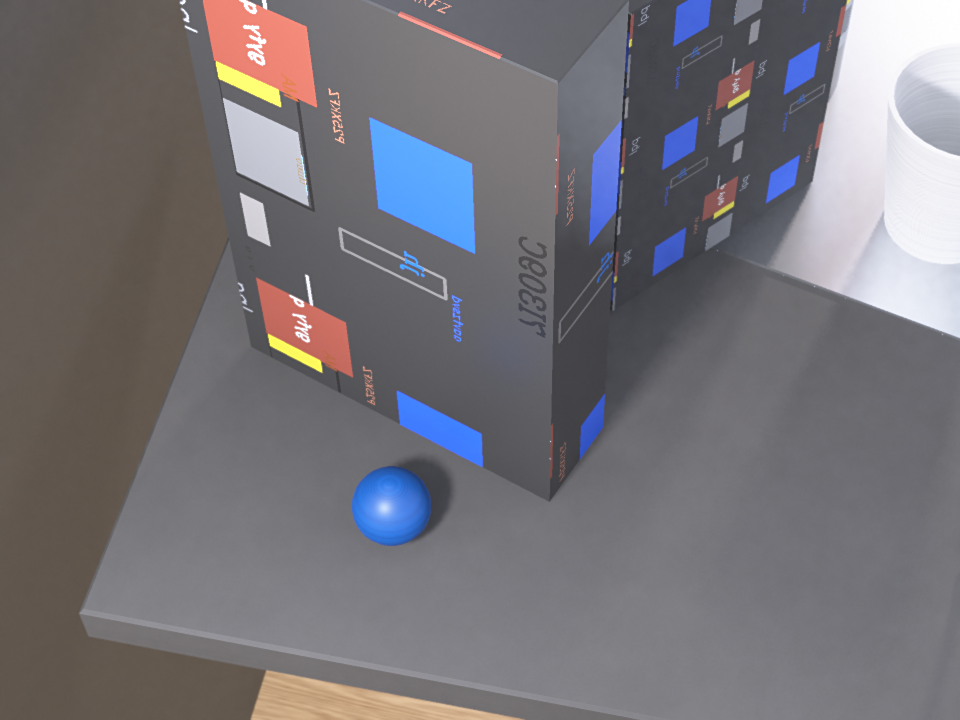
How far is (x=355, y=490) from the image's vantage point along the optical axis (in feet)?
2.895

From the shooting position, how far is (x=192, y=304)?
4.372 ft

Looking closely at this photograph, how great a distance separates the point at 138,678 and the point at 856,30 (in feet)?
2.333

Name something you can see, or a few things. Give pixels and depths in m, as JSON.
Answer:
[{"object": "ball", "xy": [391, 506], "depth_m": 0.866}]

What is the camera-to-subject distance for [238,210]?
873mm

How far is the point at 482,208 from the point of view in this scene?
756 mm

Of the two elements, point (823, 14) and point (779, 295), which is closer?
point (823, 14)

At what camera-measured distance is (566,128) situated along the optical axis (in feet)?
2.290

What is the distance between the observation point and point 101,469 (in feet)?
3.919

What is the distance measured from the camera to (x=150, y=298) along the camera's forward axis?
1.237 m

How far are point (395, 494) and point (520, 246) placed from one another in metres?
0.168

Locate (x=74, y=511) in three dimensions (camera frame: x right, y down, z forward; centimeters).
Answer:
(-26.5, 9.9, 115.7)

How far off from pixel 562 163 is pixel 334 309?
215 millimetres

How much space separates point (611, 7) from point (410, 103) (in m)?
0.094

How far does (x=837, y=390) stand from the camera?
0.947m

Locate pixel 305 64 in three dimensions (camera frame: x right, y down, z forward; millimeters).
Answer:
(-74, -126, 753)

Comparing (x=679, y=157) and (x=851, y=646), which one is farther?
(x=679, y=157)
